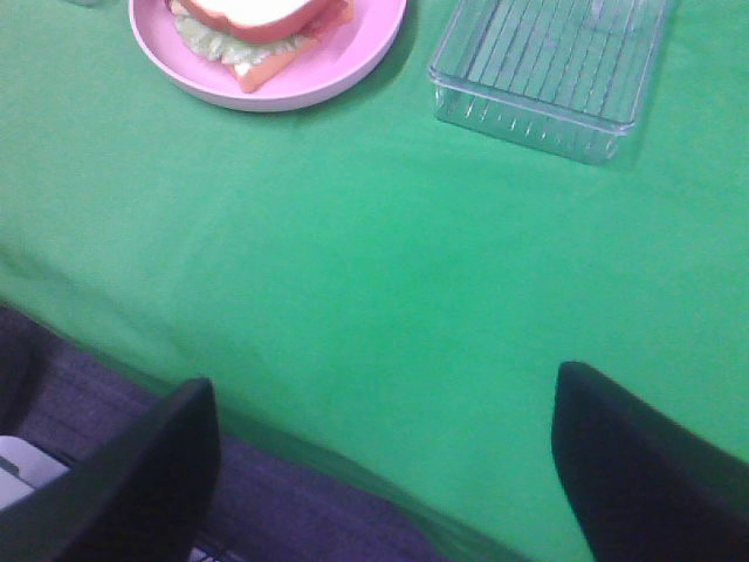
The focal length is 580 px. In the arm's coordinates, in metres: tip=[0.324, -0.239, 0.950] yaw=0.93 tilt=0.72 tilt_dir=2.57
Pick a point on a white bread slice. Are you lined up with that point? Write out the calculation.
White bread slice: pixel (251, 20)
Spot straight below the gripper: (387, 450)
Offset right in the image ≈ -0.090 m
Offset up in the image ≈ 0.277 m
Image right, in the arm's axes = (cos(yaw), sin(yaw)) = (cos(0.93), sin(0.93)) = (0.598, 0.802)
Image up, in the arm's axes = (-sin(yaw), cos(yaw)) = (-0.802, 0.598)
Move = offset right × image right + offset up × image up = -0.090 × (0.598, 0.802) + 0.277 × (-0.802, 0.598) = (-0.276, 0.093) m
Target = tip + move = (0.324, -0.239) + (-0.276, 0.093) = (0.048, -0.146) m
Length of the move = √((-0.276)² + 0.093²) = 0.291 m
Lined up (within 0.02 m)? 0.291 ≥ 0.02, so no
